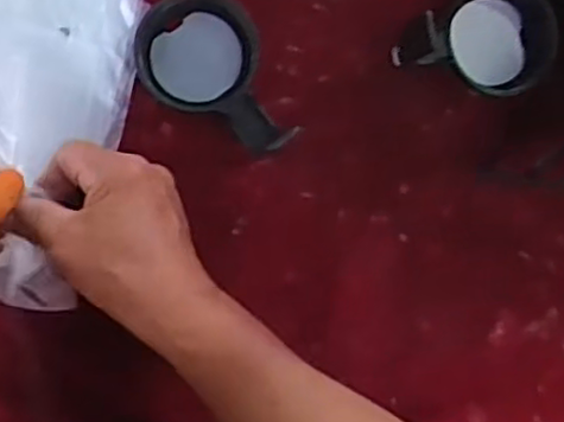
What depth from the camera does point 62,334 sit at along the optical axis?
0.552 m

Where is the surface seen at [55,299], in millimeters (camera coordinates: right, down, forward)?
(-126, 49, 448)

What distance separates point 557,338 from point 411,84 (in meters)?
0.189

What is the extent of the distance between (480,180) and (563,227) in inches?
2.51

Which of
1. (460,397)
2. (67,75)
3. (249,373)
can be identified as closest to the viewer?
(249,373)

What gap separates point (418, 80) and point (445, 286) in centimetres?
13.0

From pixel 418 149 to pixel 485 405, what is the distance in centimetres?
16.7

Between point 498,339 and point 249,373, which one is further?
point 498,339

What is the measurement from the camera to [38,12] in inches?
18.50

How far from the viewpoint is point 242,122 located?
462mm

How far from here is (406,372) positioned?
0.519 meters

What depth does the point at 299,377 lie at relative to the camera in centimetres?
38.0

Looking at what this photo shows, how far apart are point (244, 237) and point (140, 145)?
85mm

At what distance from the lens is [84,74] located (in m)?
0.475

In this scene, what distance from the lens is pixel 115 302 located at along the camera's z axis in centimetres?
39.0

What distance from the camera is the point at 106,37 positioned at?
0.479m

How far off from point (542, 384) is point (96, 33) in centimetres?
35.2

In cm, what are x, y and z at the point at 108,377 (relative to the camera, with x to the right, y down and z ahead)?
(-11.6, 11.1, 54.2)

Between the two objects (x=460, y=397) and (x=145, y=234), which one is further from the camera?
(x=460, y=397)

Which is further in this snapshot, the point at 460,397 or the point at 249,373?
the point at 460,397

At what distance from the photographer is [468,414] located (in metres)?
0.525

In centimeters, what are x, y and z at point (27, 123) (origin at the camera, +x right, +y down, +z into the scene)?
(-14.8, -5.1, 46.8)

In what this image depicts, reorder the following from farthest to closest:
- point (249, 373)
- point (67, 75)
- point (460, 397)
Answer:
point (460, 397) > point (67, 75) > point (249, 373)
